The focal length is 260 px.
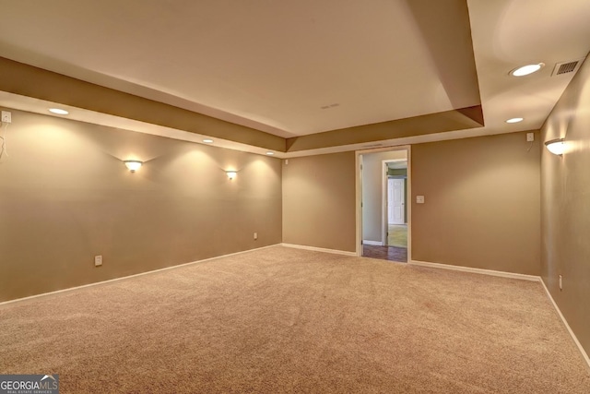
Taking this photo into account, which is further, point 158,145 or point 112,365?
point 158,145

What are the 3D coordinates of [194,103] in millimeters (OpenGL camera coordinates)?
(-1444, 1332, -3787)

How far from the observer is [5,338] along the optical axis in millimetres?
2320

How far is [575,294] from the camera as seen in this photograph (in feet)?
7.21

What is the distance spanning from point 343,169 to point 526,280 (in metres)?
3.53

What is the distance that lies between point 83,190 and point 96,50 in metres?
1.98

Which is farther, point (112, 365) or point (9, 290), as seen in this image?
point (9, 290)

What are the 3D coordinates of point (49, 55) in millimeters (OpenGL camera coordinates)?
(-2291, 1315, -2469)

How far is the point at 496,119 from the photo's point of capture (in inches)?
134

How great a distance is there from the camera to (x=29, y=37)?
217 centimetres

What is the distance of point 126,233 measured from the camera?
3.95 metres

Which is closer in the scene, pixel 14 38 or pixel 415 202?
pixel 14 38

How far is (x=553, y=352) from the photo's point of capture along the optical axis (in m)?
2.10

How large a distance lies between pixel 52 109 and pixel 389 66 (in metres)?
3.74

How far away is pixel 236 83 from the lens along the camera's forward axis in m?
3.07

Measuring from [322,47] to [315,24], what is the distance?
329 millimetres

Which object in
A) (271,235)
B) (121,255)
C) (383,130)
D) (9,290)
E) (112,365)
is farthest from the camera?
(271,235)

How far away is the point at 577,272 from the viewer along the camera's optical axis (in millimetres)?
2146

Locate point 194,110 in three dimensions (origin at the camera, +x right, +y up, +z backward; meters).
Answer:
(-1.54, 1.34, -4.08)

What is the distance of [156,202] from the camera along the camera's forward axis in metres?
4.31

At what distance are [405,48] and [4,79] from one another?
3731mm

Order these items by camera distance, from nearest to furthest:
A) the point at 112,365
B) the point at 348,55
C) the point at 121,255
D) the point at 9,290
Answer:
the point at 112,365
the point at 348,55
the point at 9,290
the point at 121,255

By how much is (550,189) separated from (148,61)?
462 cm
